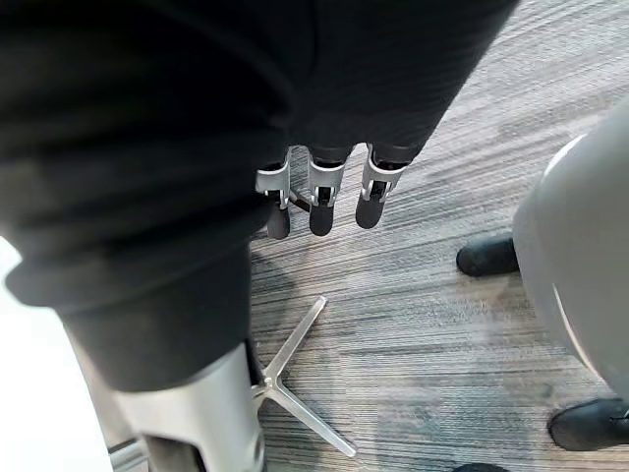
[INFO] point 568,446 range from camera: 44.4 centimeters
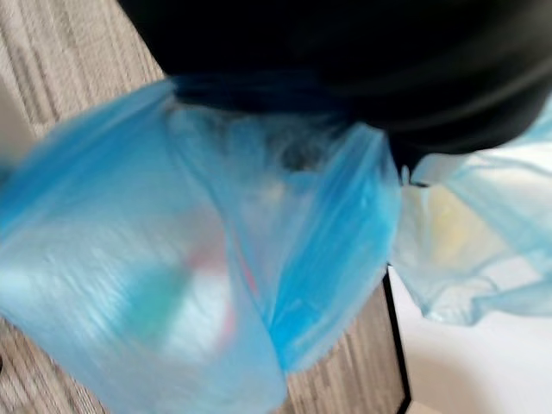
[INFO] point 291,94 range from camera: 7.6 centimeters
